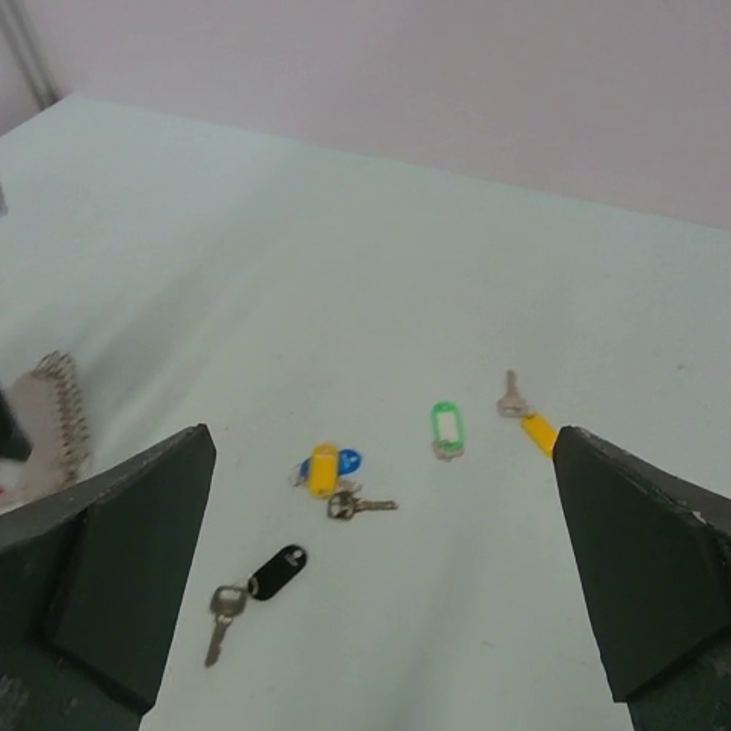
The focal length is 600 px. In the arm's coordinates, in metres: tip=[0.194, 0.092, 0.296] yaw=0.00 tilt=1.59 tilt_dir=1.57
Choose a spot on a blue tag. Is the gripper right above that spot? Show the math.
Blue tag: at (347, 463)
Where the gripper would land: (399, 696)
Error right in the picture ~ -0.039 m
Error up in the picture ~ 0.168 m
Picture right, in the arm's axes = (cos(yaw), sin(yaw)) = (cos(0.00), sin(0.00)) = (1.000, 0.000)
Picture up, in the arm's axes = (-sin(yaw), cos(yaw)) = (0.000, 1.000)
Move = error right * picture right + error up * picture up = -0.039 * (1.000, 0.000) + 0.168 * (0.000, 1.000) = (-0.039, 0.168) m
Target = tip + move = (0.194, 0.092) + (-0.039, 0.168) = (0.155, 0.260) m
Length of the move = sqrt((-0.039)**2 + 0.168**2) = 0.172 m
Lined up (within 0.02 m)? 0.172 >= 0.02, so no
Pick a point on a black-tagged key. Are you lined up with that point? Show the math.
Black-tagged key: at (287, 562)
Where the gripper would land: (399, 696)
Error right in the picture ~ -0.079 m
Error up in the picture ~ 0.086 m
Picture right, in the arm's axes = (cos(yaw), sin(yaw)) = (cos(0.00), sin(0.00)) = (1.000, 0.000)
Picture up, in the arm's axes = (-sin(yaw), cos(yaw)) = (0.000, 1.000)
Move = error right * picture right + error up * picture up = -0.079 * (1.000, 0.000) + 0.086 * (0.000, 1.000) = (-0.079, 0.086) m
Target = tip + move = (0.194, 0.092) + (-0.079, 0.086) = (0.115, 0.178) m
Length of the move = sqrt((-0.079)**2 + 0.086**2) = 0.117 m
Lined up (within 0.02 m)? 0.117 >= 0.02, so no
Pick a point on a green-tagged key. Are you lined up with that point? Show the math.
Green-tagged key: at (446, 418)
Where the gripper would land: (399, 696)
Error right in the picture ~ 0.043 m
Error up in the picture ~ 0.212 m
Picture right, in the arm's axes = (cos(yaw), sin(yaw)) = (cos(0.00), sin(0.00)) = (1.000, 0.000)
Picture up, in the arm's axes = (-sin(yaw), cos(yaw)) = (0.000, 1.000)
Move = error right * picture right + error up * picture up = 0.043 * (1.000, 0.000) + 0.212 * (0.000, 1.000) = (0.043, 0.212) m
Target = tip + move = (0.194, 0.092) + (0.043, 0.212) = (0.237, 0.304) m
Length of the move = sqrt(0.043**2 + 0.212**2) = 0.216 m
Lined up (within 0.02 m)? 0.216 >= 0.02, so no
